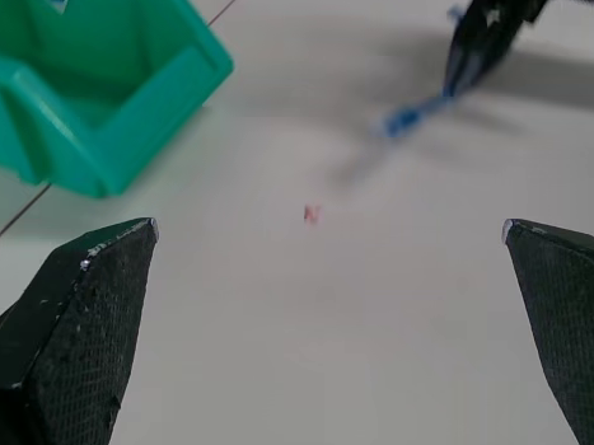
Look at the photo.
- distance from camera to the surface at (23,84) (mm): 209
- far object the surface at (65,313) vs the surface at (157,197): surface at (157,197)
- which nearer the surface at (139,290) vs the surface at (116,172): surface at (139,290)
- the surface at (102,294) camera range (mm): 74
- the surface at (149,243) range from camera (mm): 99
